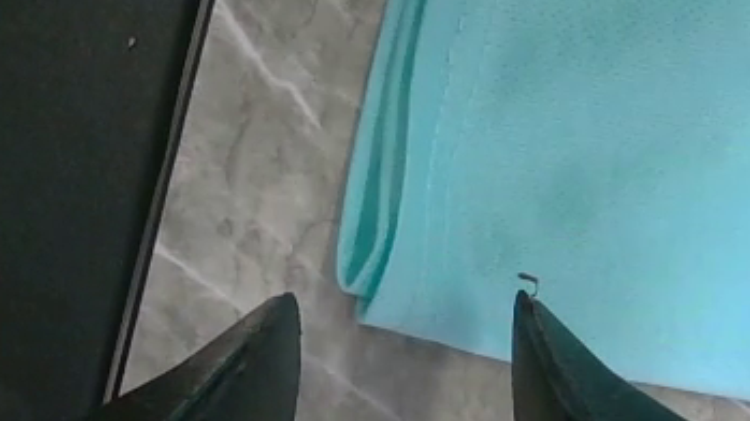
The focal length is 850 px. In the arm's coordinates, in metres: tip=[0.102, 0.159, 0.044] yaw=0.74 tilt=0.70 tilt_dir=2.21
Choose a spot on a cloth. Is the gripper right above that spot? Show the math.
Cloth: at (738, 67)
Where the gripper would land: (396, 274)
Error right in the picture ~ 0.076 m
Error up in the picture ~ 0.043 m
Picture right, in the arm's axes = (cos(yaw), sin(yaw)) = (cos(0.74), sin(0.74)) = (0.738, 0.674)
Picture up, in the arm's axes = (-sin(yaw), cos(yaw)) = (-0.674, 0.738)
Move = error right * picture right + error up * picture up = 0.076 * (0.738, 0.674) + 0.043 * (-0.674, 0.738) = (0.027, 0.083) m
New position = tip + move = (0.102, 0.159) + (0.027, 0.083) = (0.129, 0.242) m
Length of the move = sqrt(0.027**2 + 0.083**2) = 0.087 m
Lined up (within 0.02 m)? 0.087 >= 0.02, so no
